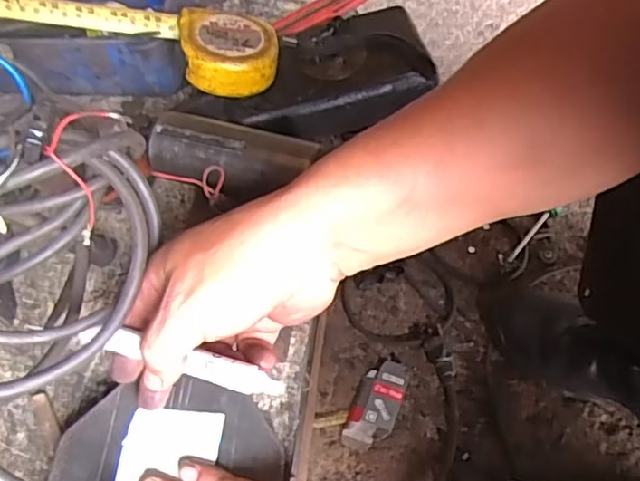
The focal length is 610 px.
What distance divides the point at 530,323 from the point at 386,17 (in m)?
0.38

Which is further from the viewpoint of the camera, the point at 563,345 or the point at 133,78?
the point at 563,345

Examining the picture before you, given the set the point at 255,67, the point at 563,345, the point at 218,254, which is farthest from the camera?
the point at 563,345

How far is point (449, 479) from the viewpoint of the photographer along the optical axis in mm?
648

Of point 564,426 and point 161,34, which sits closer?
point 161,34

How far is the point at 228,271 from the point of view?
0.30 meters

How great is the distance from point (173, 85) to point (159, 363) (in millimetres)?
309

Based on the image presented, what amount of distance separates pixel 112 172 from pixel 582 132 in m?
0.25

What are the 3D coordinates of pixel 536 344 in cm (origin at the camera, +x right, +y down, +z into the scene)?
(24.1, 11.6, 67.2)

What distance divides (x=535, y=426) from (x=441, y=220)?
461 mm

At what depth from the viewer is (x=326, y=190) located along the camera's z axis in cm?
30.2

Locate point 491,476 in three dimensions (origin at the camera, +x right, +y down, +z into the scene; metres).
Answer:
(0.185, 0.255, 0.650)

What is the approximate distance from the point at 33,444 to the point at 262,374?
19.5cm

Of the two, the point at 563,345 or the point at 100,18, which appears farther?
the point at 563,345

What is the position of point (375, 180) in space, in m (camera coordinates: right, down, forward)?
(0.027, -0.029, 0.302)

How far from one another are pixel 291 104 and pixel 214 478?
282mm

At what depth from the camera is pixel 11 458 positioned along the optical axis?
0.40 meters

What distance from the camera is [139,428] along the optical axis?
0.38 meters

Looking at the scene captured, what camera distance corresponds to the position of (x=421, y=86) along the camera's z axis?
49.2 cm

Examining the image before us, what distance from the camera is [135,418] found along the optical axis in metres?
0.39

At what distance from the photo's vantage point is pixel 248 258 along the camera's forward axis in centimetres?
30.4

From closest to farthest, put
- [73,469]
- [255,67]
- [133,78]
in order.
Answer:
[73,469] → [255,67] → [133,78]

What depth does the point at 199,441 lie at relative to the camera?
0.38m
